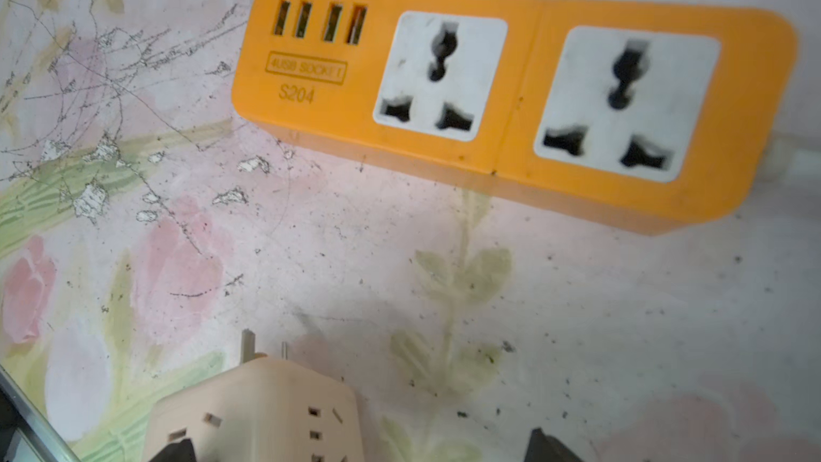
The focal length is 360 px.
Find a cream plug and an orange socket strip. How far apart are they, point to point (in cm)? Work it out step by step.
Cream plug: pixel (270, 459), depth ~ 9.0 cm
Orange socket strip: pixel (516, 102), depth ~ 10.3 cm
Offset in the image plane ~ 11.1 cm
Depth offset = 10.3 - 9.0 = 1.3 cm
Straight-line distance = sqrt(offset in the image plane**2 + depth offset**2) = sqrt(11.1**2 + 1.3**2) = 11.2 cm
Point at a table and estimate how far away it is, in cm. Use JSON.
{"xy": [572, 302], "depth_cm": 12.3}
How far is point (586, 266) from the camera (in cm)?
12.2
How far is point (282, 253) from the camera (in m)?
0.166
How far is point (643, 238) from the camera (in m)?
0.116
